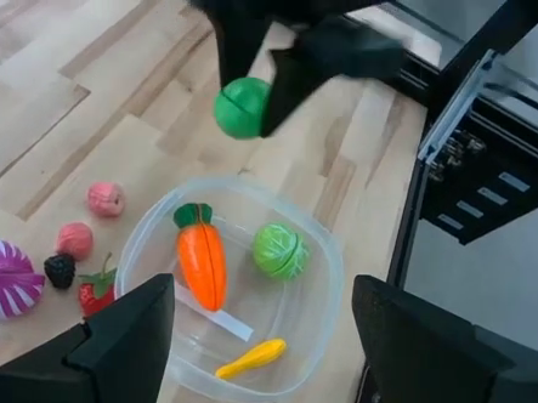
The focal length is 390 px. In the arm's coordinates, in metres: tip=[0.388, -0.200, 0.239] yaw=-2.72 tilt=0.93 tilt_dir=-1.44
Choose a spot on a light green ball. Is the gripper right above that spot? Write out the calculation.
Light green ball: pixel (279, 250)
Where the gripper would land: (134, 390)
Gap right in the picture ≈ 0.098 m
Gap up in the picture ≈ 0.107 m
Picture right, in the arm's axes = (cos(yaw), sin(yaw)) = (cos(-2.72), sin(-2.72)) = (-0.912, -0.409)
Picture up, in the arm's axes = (-sin(yaw), cos(yaw)) = (0.409, -0.912)
Move = gap right · picture right + gap up · picture up = 0.098 · (-0.912, -0.409) + 0.107 · (0.409, -0.912) = (-0.046, -0.138) m
Goal = tip + move = (0.388, -0.200) + (-0.046, -0.138) = (0.342, -0.338) m
Length of the move = √((-0.046)² + (-0.138)²) = 0.145 m
Lined up (within 0.02 m)? 0.145 ≥ 0.02, so no
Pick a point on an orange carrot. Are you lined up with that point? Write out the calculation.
Orange carrot: pixel (200, 264)
Where the gripper would land: (134, 390)
Gap right in the picture ≈ 0.034 m
Gap up in the picture ≈ 0.090 m
Picture right, in the arm's axes = (cos(yaw), sin(yaw)) = (cos(-2.72), sin(-2.72)) = (-0.912, -0.409)
Picture up, in the arm's axes = (-sin(yaw), cos(yaw)) = (0.409, -0.912)
Move = gap right · picture right + gap up · picture up = 0.034 · (-0.912, -0.409) + 0.090 · (0.409, -0.912) = (0.006, -0.096) m
Goal = tip + move = (0.388, -0.200) + (0.006, -0.096) = (0.394, -0.296) m
Length of the move = √(0.006² + (-0.096)²) = 0.096 m
Lined up (within 0.02 m)? 0.096 ≥ 0.02, so no
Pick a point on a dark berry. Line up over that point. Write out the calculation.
Dark berry: pixel (61, 268)
Where the gripper would land: (134, 390)
Gap right in the picture ≈ -0.068 m
Gap up in the picture ≈ 0.082 m
Picture right, in the arm's axes = (cos(yaw), sin(yaw)) = (cos(-2.72), sin(-2.72)) = (-0.912, -0.409)
Picture up, in the arm's axes = (-sin(yaw), cos(yaw)) = (0.409, -0.912)
Move = gap right · picture right + gap up · picture up = -0.068 · (-0.912, -0.409) + 0.082 · (0.409, -0.912) = (0.096, -0.047) m
Goal = tip + move = (0.388, -0.200) + (0.096, -0.047) = (0.484, -0.247) m
Length of the move = √(0.096² + (-0.047)²) = 0.107 m
Lined up before moving (within 0.02 m)? 0.107 ≥ 0.02, so no
